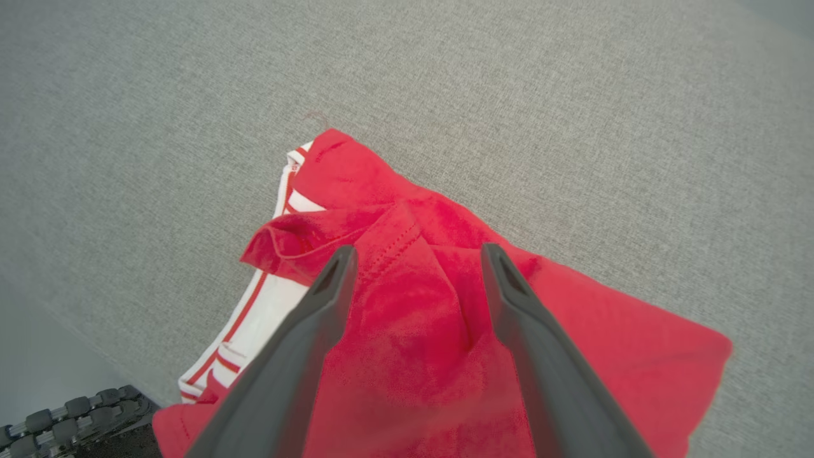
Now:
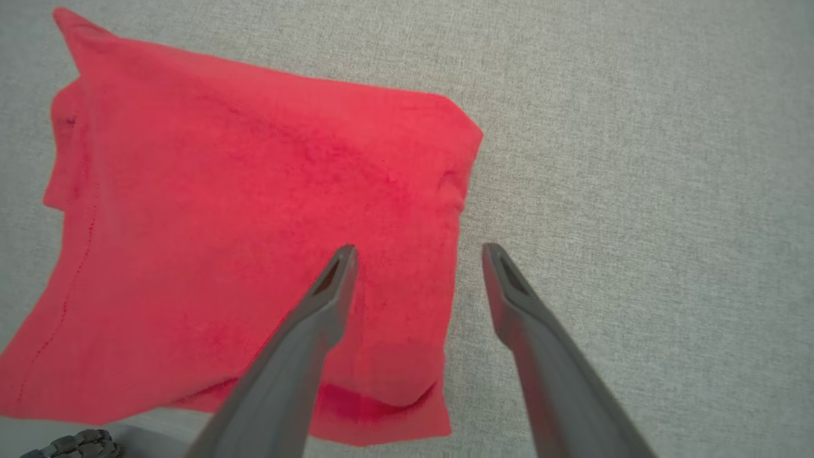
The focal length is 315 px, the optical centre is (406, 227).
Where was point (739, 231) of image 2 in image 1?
out of view
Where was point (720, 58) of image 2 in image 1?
out of view
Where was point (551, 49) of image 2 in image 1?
[756, 227]
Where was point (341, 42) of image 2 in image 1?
[555, 160]
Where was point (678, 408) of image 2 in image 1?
out of view
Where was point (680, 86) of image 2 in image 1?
out of view
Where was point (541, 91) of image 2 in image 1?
[740, 272]
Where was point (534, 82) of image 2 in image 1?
[735, 260]
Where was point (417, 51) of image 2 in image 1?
[629, 193]
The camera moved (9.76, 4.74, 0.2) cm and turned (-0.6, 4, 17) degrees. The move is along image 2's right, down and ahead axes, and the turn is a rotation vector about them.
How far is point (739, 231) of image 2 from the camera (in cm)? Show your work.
Same point in image 1: out of view, so can't triangulate
Estimated depth ≈ 16.4 cm
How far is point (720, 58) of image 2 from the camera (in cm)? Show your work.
Same point in image 1: out of view, so can't triangulate
Estimated depth ≈ 19.3 cm
